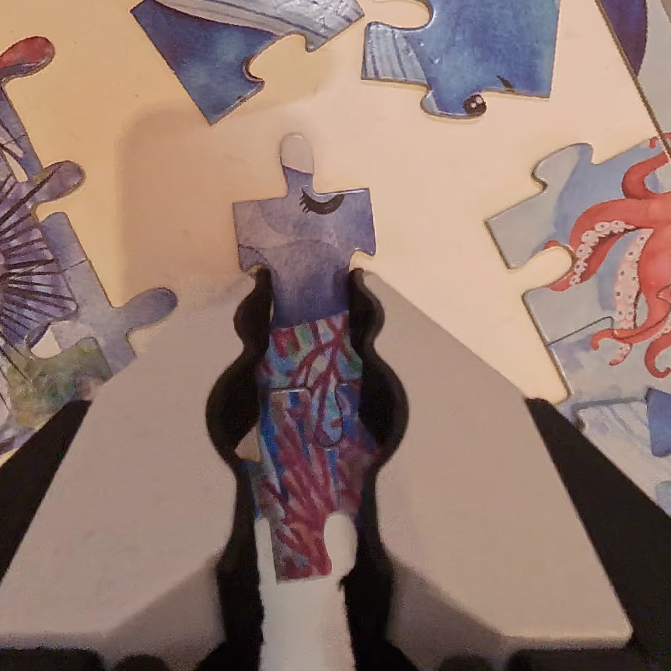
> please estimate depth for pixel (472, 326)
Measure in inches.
6.2 inches
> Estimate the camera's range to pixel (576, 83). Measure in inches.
6.2 inches
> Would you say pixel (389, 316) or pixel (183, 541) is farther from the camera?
Pixel (389, 316)
